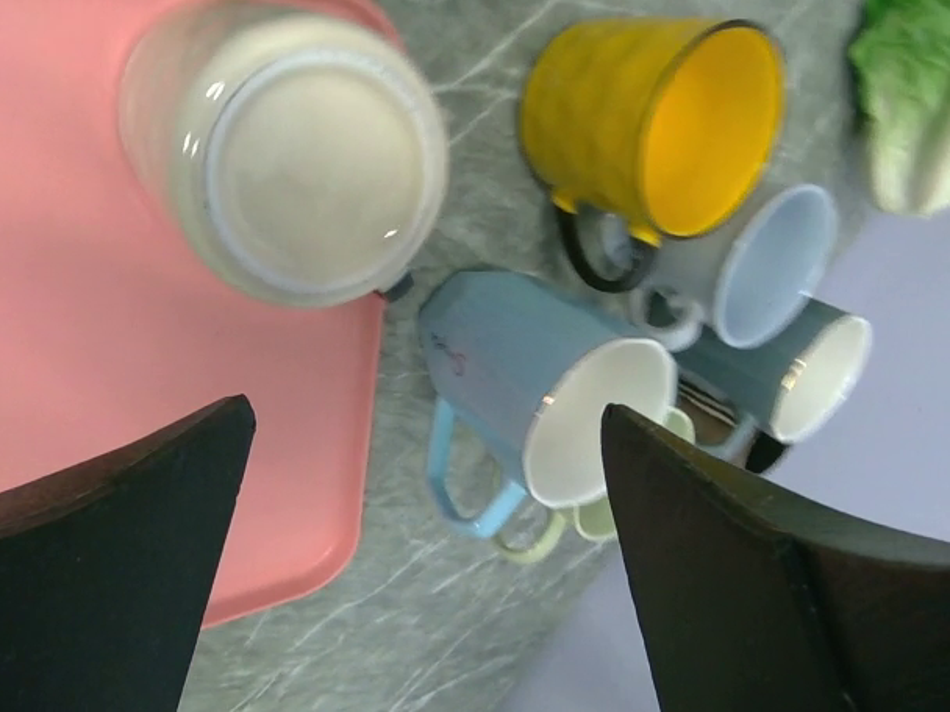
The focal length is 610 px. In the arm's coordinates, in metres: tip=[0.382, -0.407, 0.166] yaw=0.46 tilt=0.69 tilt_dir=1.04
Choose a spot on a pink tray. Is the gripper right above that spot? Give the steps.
Pink tray: pixel (94, 333)
Spot straight below the gripper: (323, 318)
Offset right in the picture: about -0.062 m
Offset up in the picture: about -0.028 m
Picture right, in the arm's axes = (cos(yaw), sin(yaw)) = (cos(0.46), sin(0.46)) = (0.896, 0.444)
Picture up, in the arm's axes = (-sin(yaw), cos(yaw)) = (-0.444, 0.896)
Move = offset right * picture right + offset up * picture up = -0.062 * (0.896, 0.444) + (-0.028) * (-0.444, 0.896) = (-0.043, -0.053) m
Goal = tip + move = (0.382, -0.407) + (-0.043, -0.053) = (0.339, -0.460) m
Length of the move = sqrt((-0.043)^2 + (-0.053)^2) = 0.068 m
Lined up (within 0.02 m)? 0.068 >= 0.02, so no
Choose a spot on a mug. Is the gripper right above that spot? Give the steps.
Mug: pixel (528, 364)
Spot straight below the gripper: (323, 318)
Offset right in the picture: about 0.079 m
Offset up in the picture: about -0.039 m
Picture right, in the arm's axes = (cos(yaw), sin(yaw)) = (cos(0.46), sin(0.46)) = (0.896, 0.444)
Picture up, in the arm's axes = (-sin(yaw), cos(yaw)) = (-0.444, 0.896)
Move = offset right * picture right + offset up * picture up = 0.079 * (0.896, 0.444) + (-0.039) * (-0.444, 0.896) = (0.088, 0.000) m
Goal = tip + move = (0.382, -0.407) + (0.088, 0.000) = (0.470, -0.407) m
Length of the move = sqrt(0.088^2 + 0.000^2) = 0.088 m
Lined up (within 0.02 m)? 0.088 >= 0.02, so no
